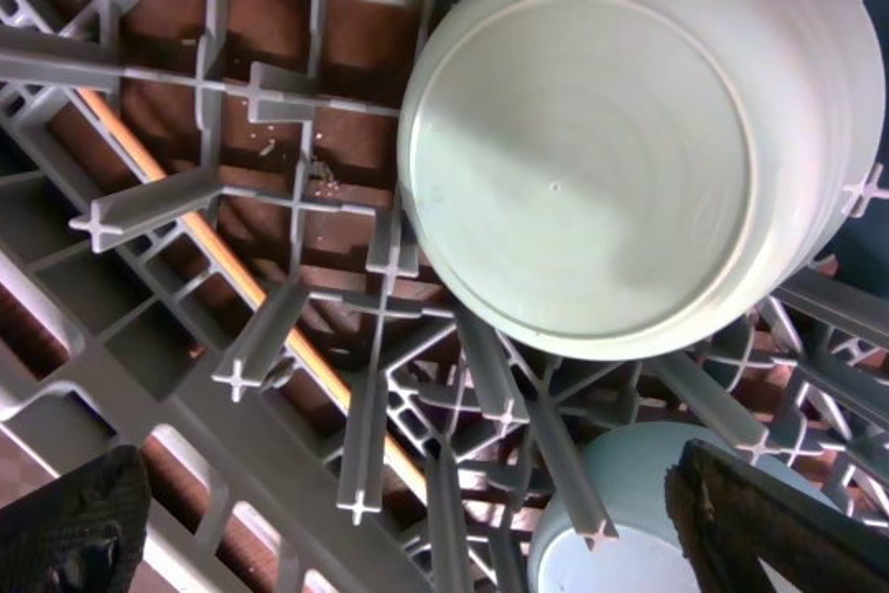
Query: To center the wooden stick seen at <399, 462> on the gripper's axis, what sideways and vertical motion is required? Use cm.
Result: left 0.1 and down 9.8
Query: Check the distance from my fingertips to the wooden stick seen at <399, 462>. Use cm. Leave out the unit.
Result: 15.2
